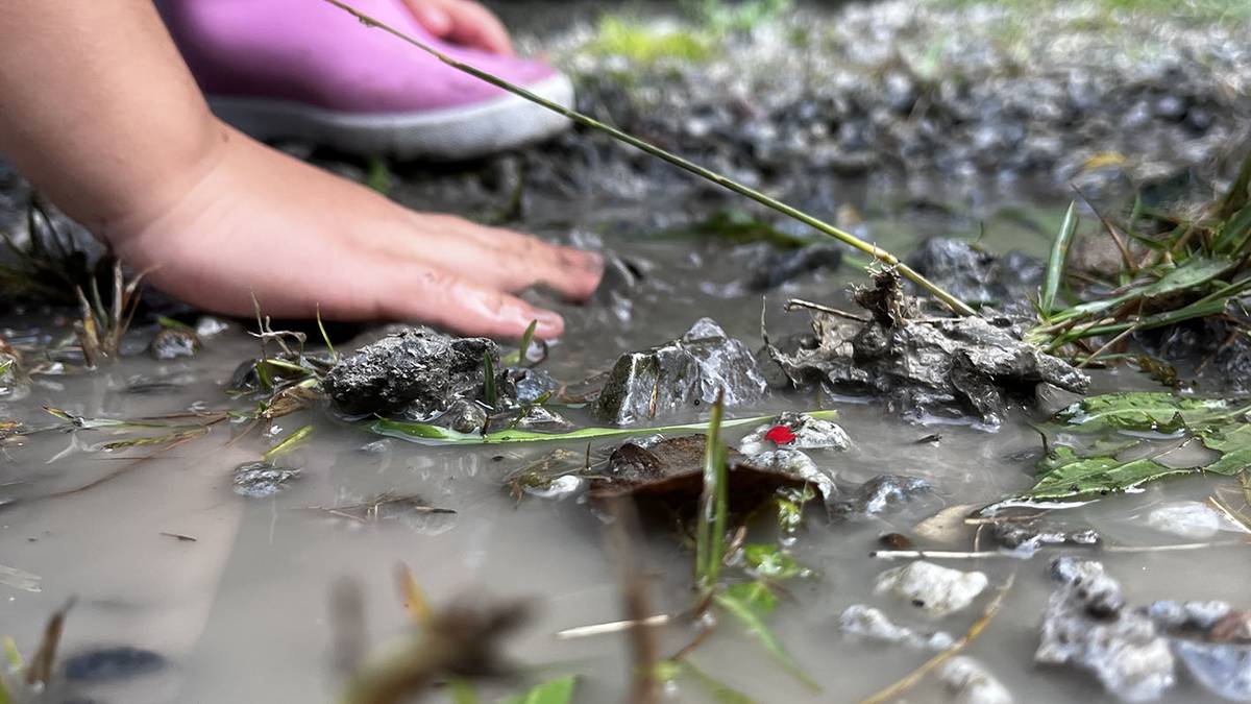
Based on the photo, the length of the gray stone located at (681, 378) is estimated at 3.3 cm.
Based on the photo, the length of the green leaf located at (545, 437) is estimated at 8.6 cm.
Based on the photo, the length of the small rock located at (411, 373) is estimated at 3.4 cm.
